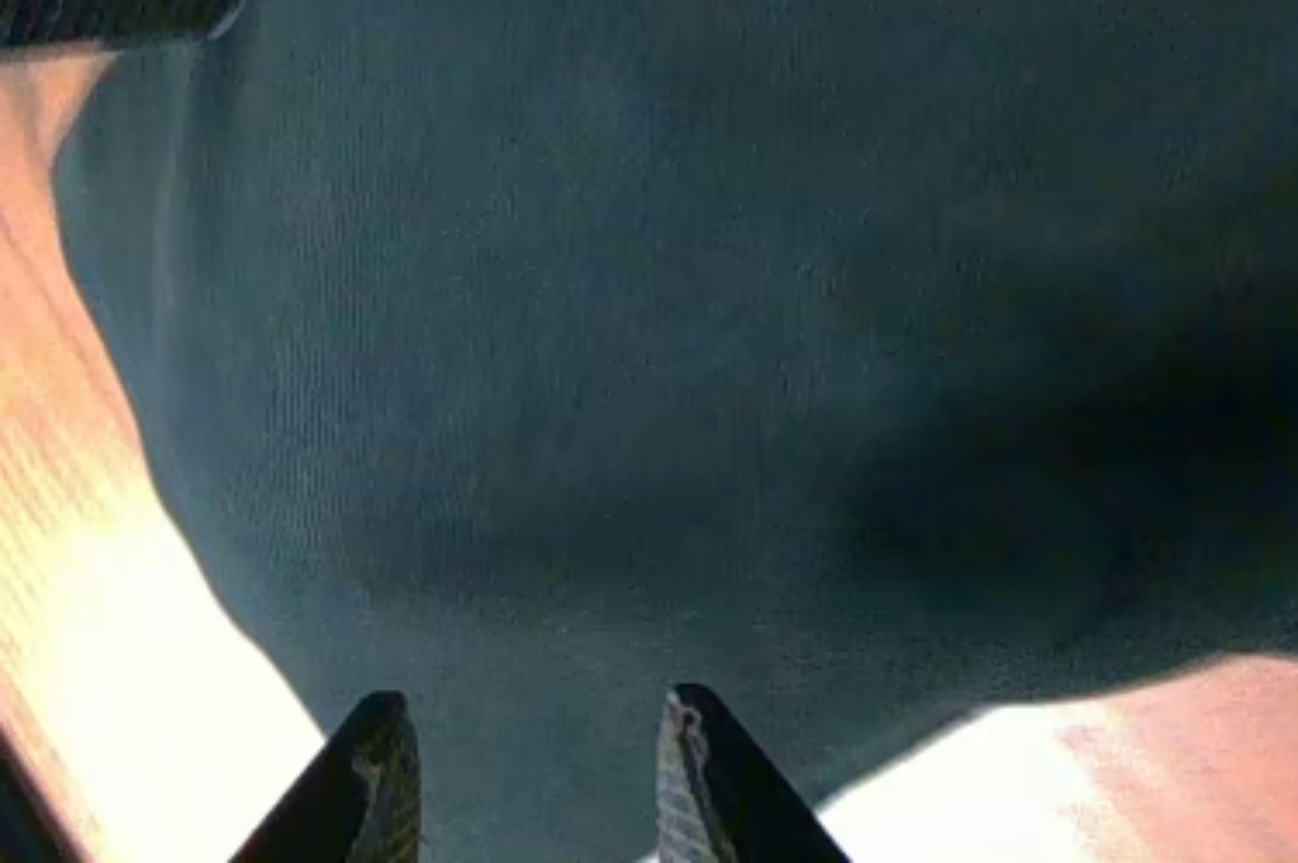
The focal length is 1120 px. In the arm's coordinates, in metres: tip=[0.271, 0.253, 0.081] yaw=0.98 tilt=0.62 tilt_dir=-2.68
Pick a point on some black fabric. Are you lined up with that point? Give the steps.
Black fabric: pixel (857, 250)
Spot straight below the gripper: (819, 553)
Gap right in the picture ≈ 0.003 m
Gap up in the picture ≈ 0.042 m
Picture right, in the arm's axes = (cos(yaw), sin(yaw)) = (cos(0.98), sin(0.98)) = (0.557, 0.830)
Picture up, in the arm's axes = (-sin(yaw), cos(yaw)) = (-0.830, 0.557)
Move = gap right × picture right + gap up × picture up = 0.003 × (0.557, 0.830) + 0.042 × (-0.830, 0.557) = (-0.033, 0.026) m
Target = tip + move = (0.271, 0.253) + (-0.033, 0.026) = (0.238, 0.279) m
Length of the move = √((-0.033)² + 0.026²) = 0.042 m
Lined up (within 0.02 m)? 0.042 ≥ 0.02, so no
